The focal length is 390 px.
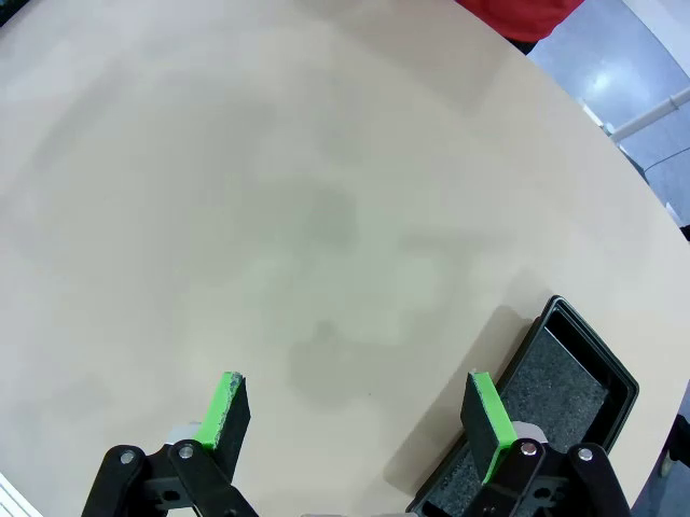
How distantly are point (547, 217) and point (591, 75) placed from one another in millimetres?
1563

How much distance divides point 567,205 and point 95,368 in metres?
0.395

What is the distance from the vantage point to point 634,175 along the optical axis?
0.328 metres

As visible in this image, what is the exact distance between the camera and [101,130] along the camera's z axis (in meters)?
0.244

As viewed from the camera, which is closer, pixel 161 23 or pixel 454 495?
pixel 454 495

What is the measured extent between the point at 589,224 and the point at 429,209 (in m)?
0.161

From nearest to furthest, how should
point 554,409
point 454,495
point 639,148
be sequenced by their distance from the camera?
1. point 454,495
2. point 554,409
3. point 639,148

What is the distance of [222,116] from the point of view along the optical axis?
0.261 meters

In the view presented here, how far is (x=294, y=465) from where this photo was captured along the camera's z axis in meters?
0.233

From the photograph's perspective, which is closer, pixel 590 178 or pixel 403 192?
pixel 403 192

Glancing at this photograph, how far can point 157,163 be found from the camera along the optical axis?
24.8 cm

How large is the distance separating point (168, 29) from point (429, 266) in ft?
0.964

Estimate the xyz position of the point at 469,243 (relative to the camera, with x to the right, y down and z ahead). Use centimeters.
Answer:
(9.1, -1.7, 27.8)

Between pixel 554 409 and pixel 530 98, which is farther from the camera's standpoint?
pixel 530 98

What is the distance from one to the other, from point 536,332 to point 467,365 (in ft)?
0.180

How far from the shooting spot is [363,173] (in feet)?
0.894

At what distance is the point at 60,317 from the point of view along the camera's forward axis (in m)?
0.220

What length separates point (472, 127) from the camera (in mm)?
296

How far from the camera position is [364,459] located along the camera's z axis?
241mm

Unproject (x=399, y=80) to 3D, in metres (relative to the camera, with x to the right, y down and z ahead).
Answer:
(0.043, -0.152, 0.291)

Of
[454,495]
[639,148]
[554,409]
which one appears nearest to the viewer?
[454,495]

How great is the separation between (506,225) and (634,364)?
19.7 cm

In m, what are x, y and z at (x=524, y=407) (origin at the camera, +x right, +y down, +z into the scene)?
(0.132, 0.105, 0.255)
